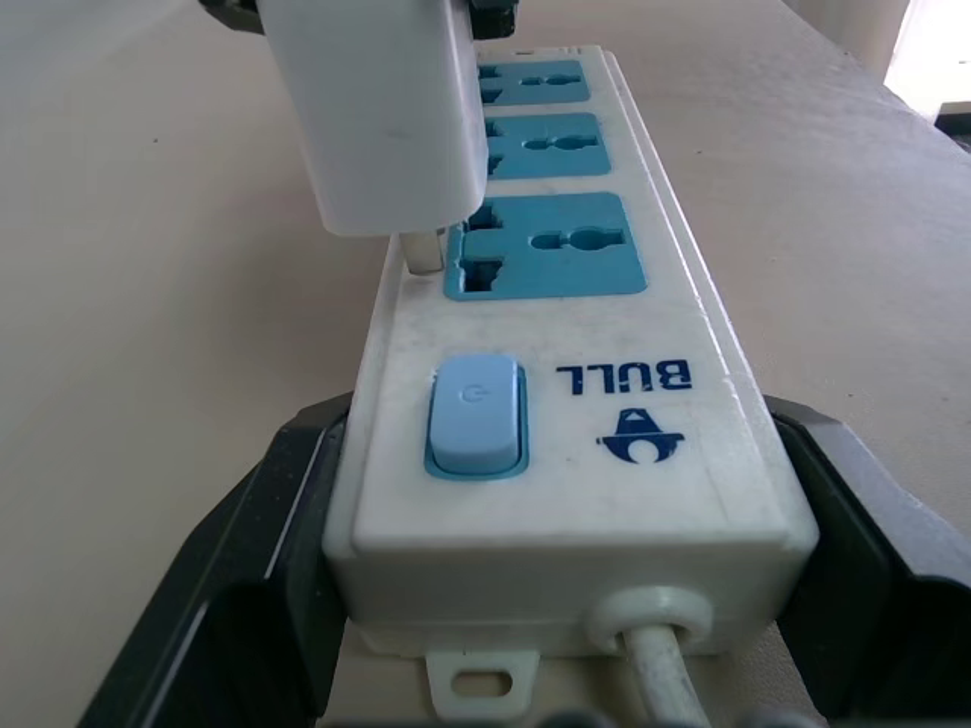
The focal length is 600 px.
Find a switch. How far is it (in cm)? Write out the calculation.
Location: (477, 416)
Edges: (430, 414), (521, 414)
Size in pixels = 521 - 430 = 91 px
Real size: about 1.1 cm
Distance = focal length * real size / size in pixels = 600 * 1.1 / 91 = 7.3 cm
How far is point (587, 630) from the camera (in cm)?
7.5
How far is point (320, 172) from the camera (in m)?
0.078
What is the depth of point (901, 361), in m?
0.122
